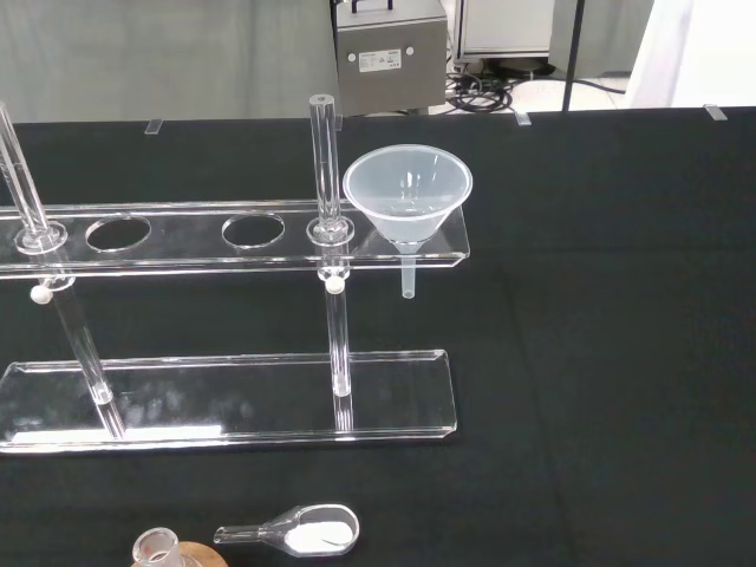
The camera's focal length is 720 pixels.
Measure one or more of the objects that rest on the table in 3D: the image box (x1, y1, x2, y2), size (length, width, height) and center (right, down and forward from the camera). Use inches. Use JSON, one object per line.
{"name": "glass scoop with powder", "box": [214, 504, 359, 558], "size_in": [4.1, 1.5, 0.6], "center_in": [-2.6, 7.2, 21.0]}

